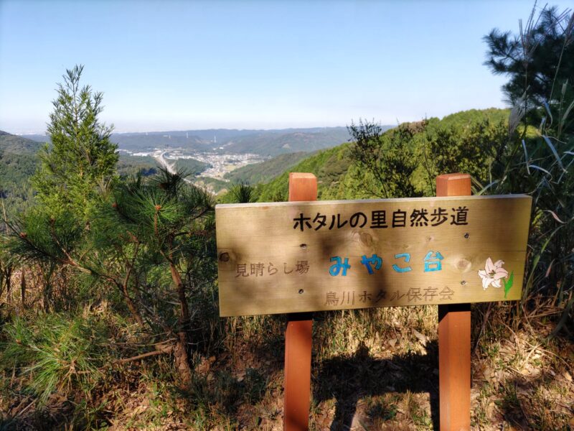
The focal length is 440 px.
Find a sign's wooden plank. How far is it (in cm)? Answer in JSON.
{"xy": [368, 244], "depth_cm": 126.8}
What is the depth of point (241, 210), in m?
1.221
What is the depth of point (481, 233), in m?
1.293
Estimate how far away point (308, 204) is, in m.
1.235
